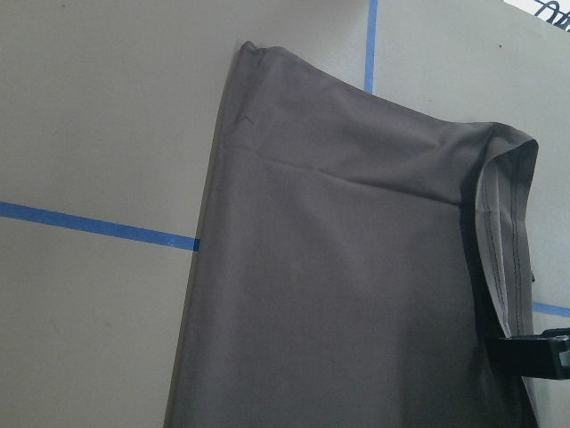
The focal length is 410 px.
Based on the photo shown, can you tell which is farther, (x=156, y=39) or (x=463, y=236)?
(x=463, y=236)

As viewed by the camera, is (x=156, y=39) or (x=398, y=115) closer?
(x=156, y=39)

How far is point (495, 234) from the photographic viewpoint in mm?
436

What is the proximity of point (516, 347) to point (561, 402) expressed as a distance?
0.354 feet

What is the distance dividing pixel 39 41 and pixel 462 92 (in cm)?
42.8

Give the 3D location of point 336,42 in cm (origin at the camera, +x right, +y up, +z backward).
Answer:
(5.3, 18.1, -43.2)

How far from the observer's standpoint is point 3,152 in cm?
29.7

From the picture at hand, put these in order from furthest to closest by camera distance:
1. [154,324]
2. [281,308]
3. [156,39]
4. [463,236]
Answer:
[463,236] > [156,39] > [281,308] > [154,324]

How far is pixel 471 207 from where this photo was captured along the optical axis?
0.44 m

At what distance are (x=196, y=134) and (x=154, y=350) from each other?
0.577 ft

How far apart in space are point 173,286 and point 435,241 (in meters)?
0.25

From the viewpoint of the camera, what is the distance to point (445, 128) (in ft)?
1.49

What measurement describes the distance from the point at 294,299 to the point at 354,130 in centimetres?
17.7

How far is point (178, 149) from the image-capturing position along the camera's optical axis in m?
0.34

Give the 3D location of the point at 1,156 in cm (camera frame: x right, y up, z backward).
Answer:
(-20.4, 4.3, -29.6)

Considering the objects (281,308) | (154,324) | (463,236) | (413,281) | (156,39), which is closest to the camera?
(154,324)

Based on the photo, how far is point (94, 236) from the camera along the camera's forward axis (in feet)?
1.00

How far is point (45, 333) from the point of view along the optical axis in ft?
0.91

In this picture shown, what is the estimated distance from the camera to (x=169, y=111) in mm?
348

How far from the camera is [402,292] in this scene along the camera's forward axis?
0.38 meters

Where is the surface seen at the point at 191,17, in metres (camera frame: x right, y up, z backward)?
(-0.086, 0.182, -0.379)

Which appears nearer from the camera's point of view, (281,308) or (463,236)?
(281,308)

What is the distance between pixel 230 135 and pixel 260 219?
78 millimetres
